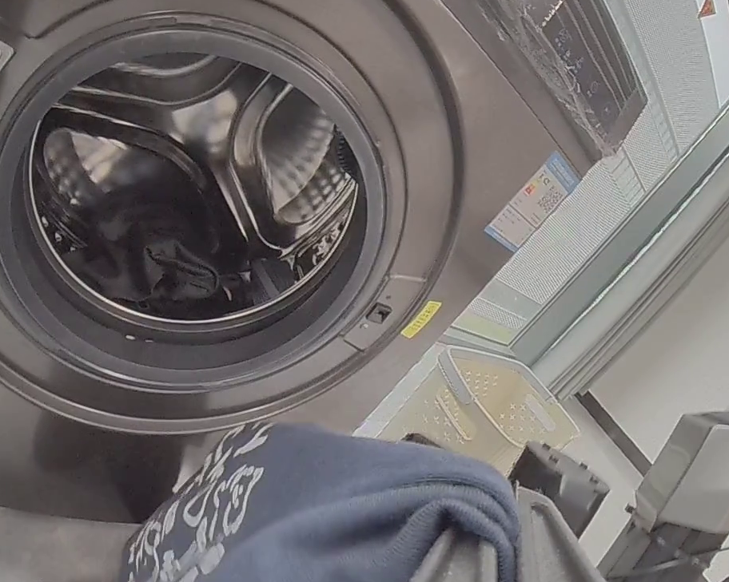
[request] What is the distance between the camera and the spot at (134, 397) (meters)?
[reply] 0.407 metres
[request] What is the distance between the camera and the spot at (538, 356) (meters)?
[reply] 2.064 metres
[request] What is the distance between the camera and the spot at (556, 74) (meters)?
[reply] 0.299 metres
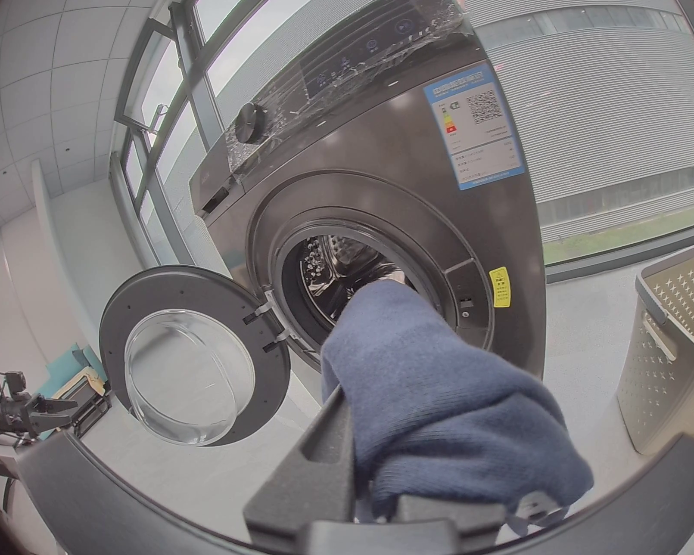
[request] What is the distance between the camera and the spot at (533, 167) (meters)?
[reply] 0.658 metres
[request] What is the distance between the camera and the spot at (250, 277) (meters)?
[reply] 0.468 metres
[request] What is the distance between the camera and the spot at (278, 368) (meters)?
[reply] 0.482 metres
